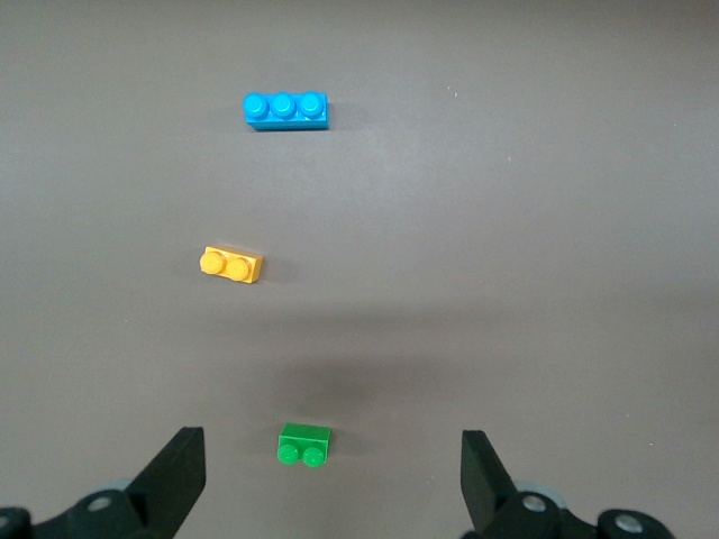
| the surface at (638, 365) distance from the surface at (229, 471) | 569 millimeters |
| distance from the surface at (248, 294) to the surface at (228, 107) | 236 millimeters |
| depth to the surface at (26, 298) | 565 millimeters |
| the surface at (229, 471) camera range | 593 millimeters |
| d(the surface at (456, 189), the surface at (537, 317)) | 198 millimeters |
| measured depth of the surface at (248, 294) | 565 millimeters |
